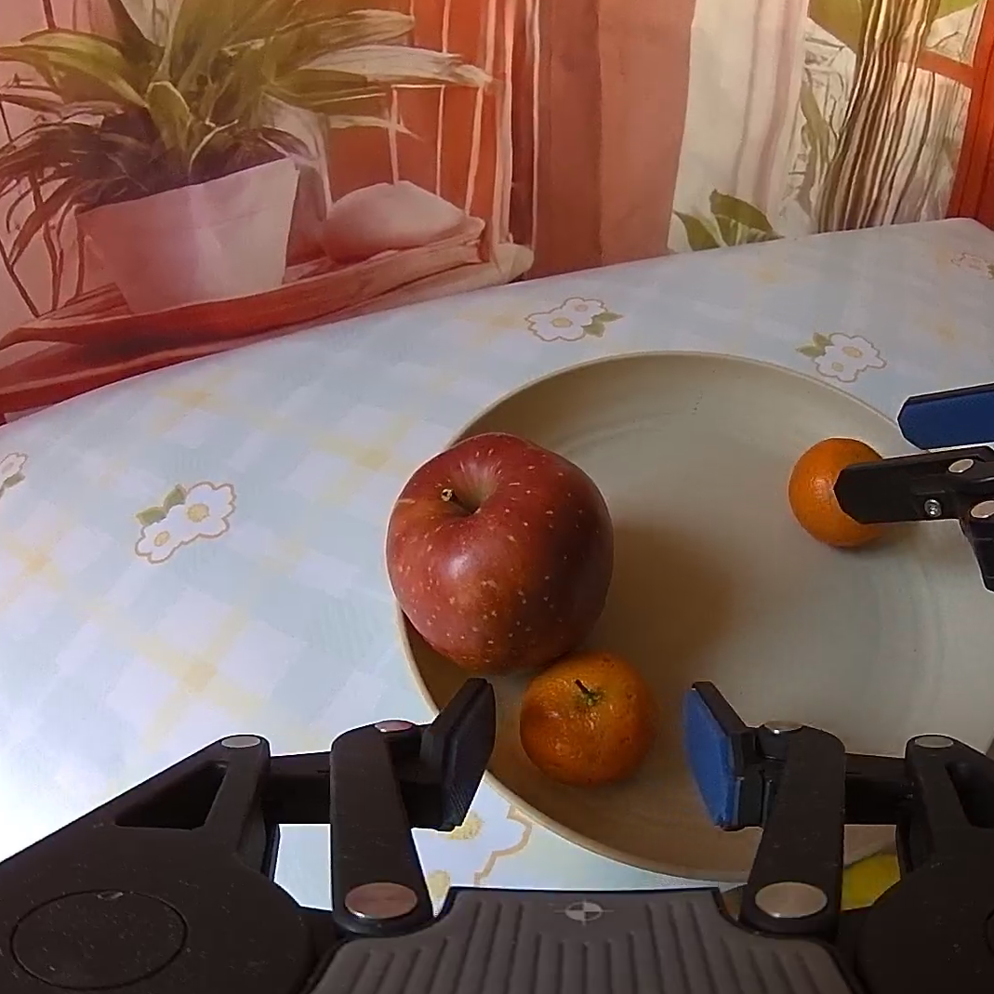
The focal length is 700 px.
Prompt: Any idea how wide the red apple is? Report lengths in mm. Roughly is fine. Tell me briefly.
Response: Approximately 58mm.

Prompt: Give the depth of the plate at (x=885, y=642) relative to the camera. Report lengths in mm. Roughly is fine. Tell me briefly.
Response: About 212mm from the camera.

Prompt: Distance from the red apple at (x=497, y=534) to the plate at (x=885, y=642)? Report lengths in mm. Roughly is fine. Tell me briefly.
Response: It's about 133mm.

